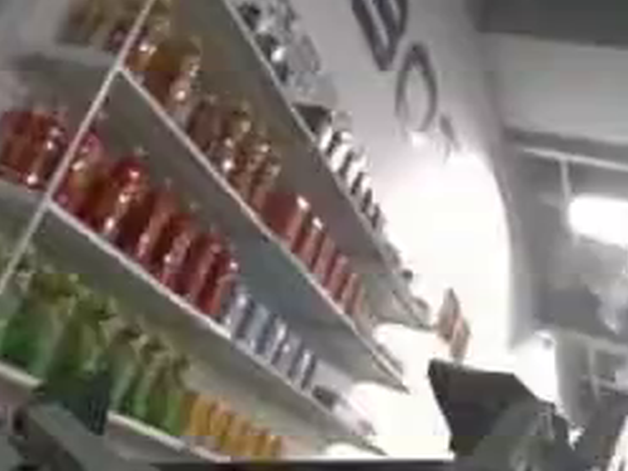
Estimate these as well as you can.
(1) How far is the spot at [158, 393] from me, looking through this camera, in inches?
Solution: Close to 85.2 inches.
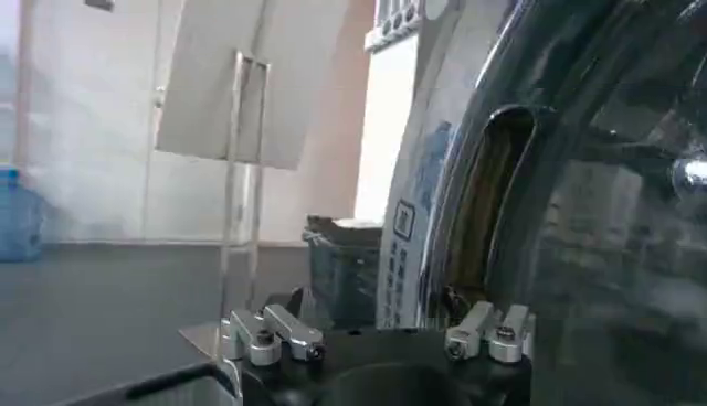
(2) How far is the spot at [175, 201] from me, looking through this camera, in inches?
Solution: Close to 93.7 inches.
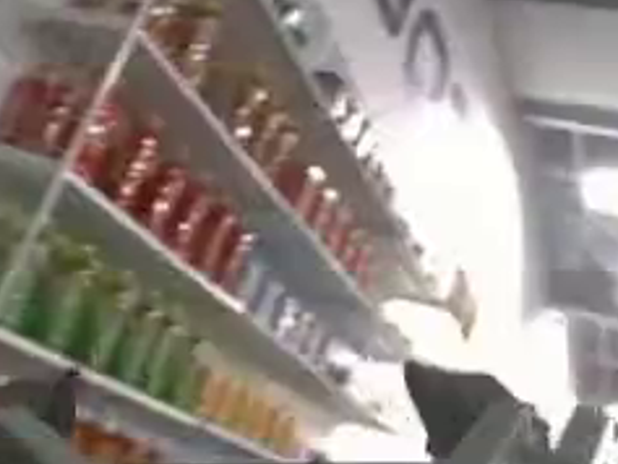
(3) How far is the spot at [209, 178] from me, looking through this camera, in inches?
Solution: Close to 90.1 inches.
